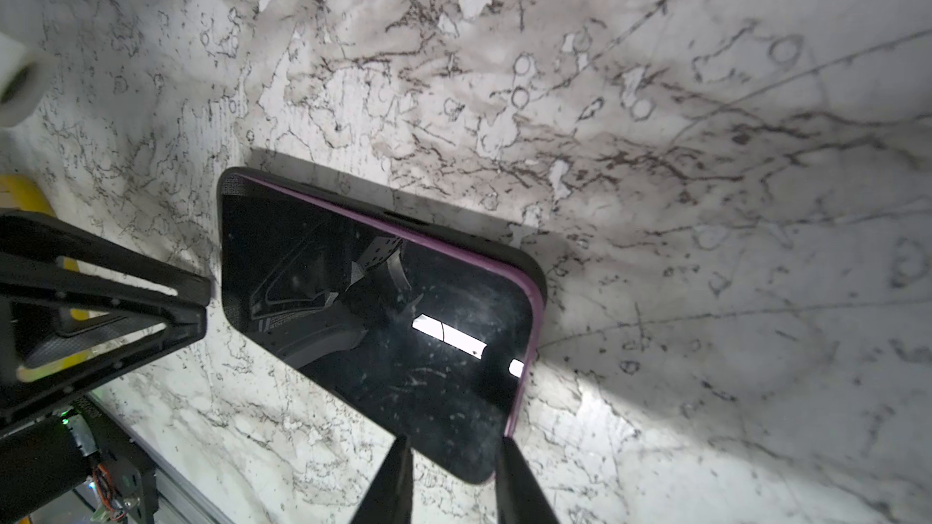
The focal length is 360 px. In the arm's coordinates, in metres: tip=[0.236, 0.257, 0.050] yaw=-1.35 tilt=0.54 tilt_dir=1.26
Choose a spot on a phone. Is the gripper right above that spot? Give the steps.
Phone: at (390, 323)
Going straight down, the gripper lands at: (484, 410)
Gap right in the image: about -0.035 m
Gap up in the image: about 0.021 m
Image right, in the arm's axes = (cos(yaw), sin(yaw)) = (cos(-1.35), sin(-1.35)) = (0.219, -0.976)
Image up, in the arm's axes = (-sin(yaw), cos(yaw)) = (0.976, 0.219)
Move = gap right * image right + gap up * image up = -0.035 * (0.219, -0.976) + 0.021 * (0.976, 0.219) = (0.013, 0.039) m
New position = tip + move = (0.236, 0.257) + (0.013, 0.039) = (0.249, 0.296) m
Length of the move = sqrt(0.013^2 + 0.039^2) = 0.041 m
Lined up (within 0.02 m)? 0.041 >= 0.02, so no
